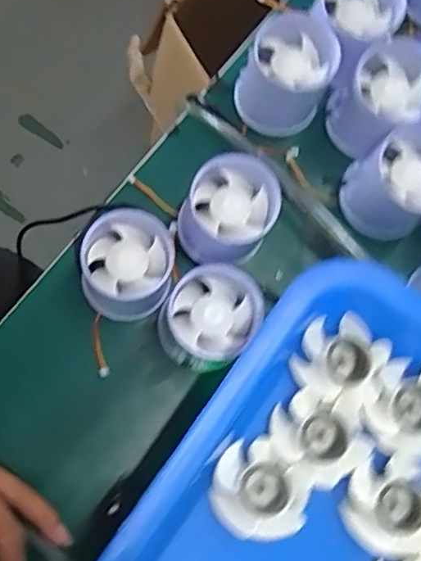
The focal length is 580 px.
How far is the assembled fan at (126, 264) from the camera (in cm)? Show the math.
Endpoints: (125, 207), (125, 322)
Real size: about 6.9 cm
Size in pixels = 322 - 207 = 115 px
Depth = focal length * real size / size in pixels = 580 * 6.9 / 115 = 34.8 cm
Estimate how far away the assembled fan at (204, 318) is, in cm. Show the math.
Endpoints: (243, 270), (177, 364)
Real size: about 6.7 cm
Size in pixels = sqrt((243 - 177)^2 + (364 - 270)^2) = 115 px
Depth = focal length * real size / size in pixels = 580 * 6.7 / 115 = 33.8 cm
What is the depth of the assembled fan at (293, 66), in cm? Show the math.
Endpoints: (314, 17), (256, 132)
Real size: about 8.4 cm
Size in pixels = sqrt((314 - 256)^2 + (132 - 17)^2) = 129 px
Depth = focal length * real size / size in pixels = 580 * 8.4 / 129 = 37.8 cm
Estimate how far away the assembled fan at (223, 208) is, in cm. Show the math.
Endpoints: (231, 152), (231, 264)
Real size: about 6.8 cm
Size in pixels = 264 - 152 = 112 px
Depth = focal length * real size / size in pixels = 580 * 6.8 / 112 = 35.2 cm
